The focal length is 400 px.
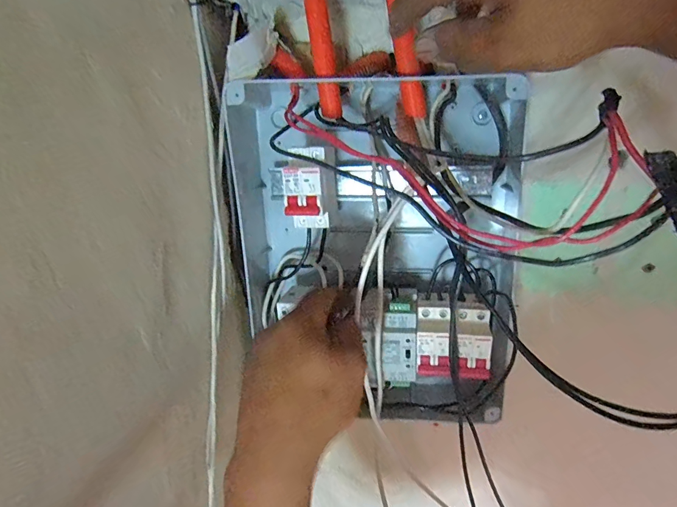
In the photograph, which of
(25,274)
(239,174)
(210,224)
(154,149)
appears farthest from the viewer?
(239,174)

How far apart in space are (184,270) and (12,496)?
0.171m

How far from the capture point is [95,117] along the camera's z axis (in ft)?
0.865

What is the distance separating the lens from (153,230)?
0.309 metres

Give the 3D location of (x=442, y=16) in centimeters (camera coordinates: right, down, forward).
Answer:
(6.3, -14.2, 23.4)

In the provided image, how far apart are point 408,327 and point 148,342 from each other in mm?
224

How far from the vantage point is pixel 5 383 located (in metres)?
0.211

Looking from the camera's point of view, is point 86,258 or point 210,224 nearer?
point 86,258

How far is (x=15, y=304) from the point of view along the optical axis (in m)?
0.216

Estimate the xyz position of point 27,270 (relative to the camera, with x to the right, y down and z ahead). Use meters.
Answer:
(-0.158, 0.009, 0.225)

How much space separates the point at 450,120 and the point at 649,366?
32.8 centimetres

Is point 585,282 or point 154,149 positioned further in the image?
point 585,282

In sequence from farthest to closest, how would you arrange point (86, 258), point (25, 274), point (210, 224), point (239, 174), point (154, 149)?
point (239, 174)
point (210, 224)
point (154, 149)
point (86, 258)
point (25, 274)

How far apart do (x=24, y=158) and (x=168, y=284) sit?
5.11 inches

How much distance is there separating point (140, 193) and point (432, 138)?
24.4 centimetres

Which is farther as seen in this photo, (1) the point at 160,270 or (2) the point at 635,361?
(2) the point at 635,361

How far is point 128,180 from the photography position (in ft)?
0.937

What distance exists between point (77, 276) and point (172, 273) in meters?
0.086

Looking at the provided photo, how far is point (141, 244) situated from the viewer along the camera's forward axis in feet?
0.981

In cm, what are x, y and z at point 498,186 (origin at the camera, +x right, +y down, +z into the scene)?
(17.2, -7.1, 41.0)

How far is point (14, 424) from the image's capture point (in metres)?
0.216

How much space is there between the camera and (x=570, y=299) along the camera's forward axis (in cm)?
41.8

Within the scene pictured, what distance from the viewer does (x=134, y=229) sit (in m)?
0.293
